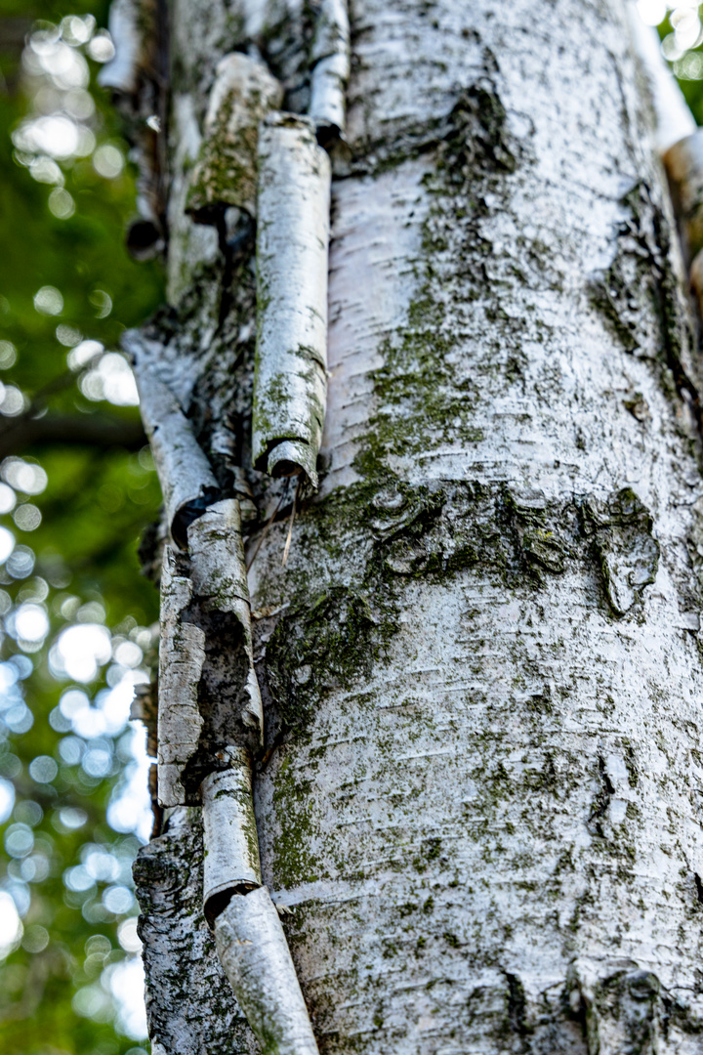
(1) How wide does the hand have to open to take the curled bark roll seen at (291, 297)? Roughly is fine.
Solution: 4cm.
(2) camera to the thin twig seen at (291, 526) distance pls
Roughly is fine.
Solution: 75cm.
(3) Looking at this picture, how long is the thin twig seen at (291, 526)? Roughly is fine.
Solution: 5cm.
(4) Estimate the distance that separates the curled bark roll seen at (291, 297) and the thin twig seen at (291, 526). Roughly is fine.
Solution: 13cm.
(5) wondering how long the curled bark roll seen at (291, 297) is
Roughly is fine.
Solution: 20cm.
(6) Give me the range from the camera to the curled bark roll seen at (291, 297). Roughly is fine.
Solution: 78cm.
